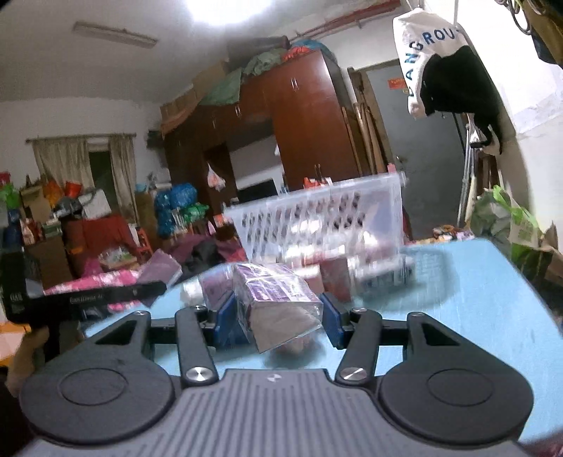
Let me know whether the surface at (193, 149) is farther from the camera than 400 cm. no
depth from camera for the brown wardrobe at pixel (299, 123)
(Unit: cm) 251.9 cm
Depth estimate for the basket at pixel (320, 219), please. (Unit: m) 0.339 m
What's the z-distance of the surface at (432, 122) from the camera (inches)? 83.6 in
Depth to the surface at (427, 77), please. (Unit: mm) 891 mm
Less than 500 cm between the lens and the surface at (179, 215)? yes
